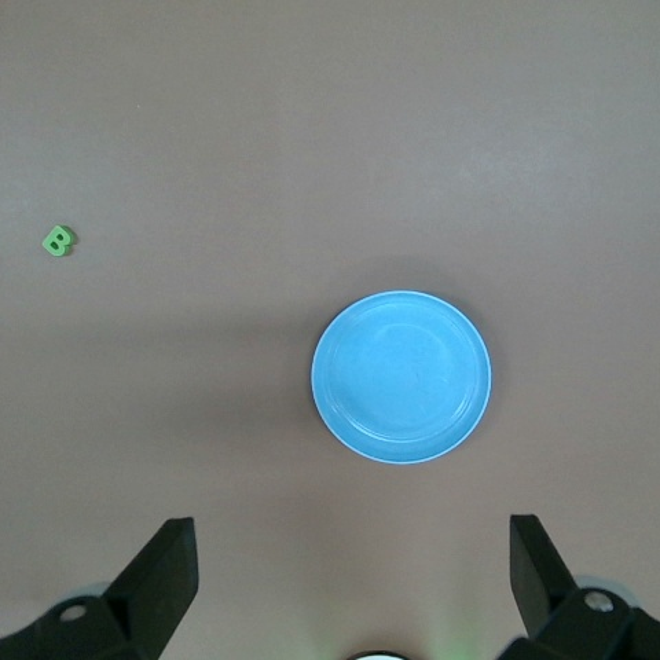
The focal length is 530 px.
**Question:** Tell me the distance from the camera to the round blue plastic plate.
**Answer:** About 60.2 cm

**Question:** Before I do anything, I need to know how wide the round blue plastic plate is.
**Answer:** About 19.5 cm

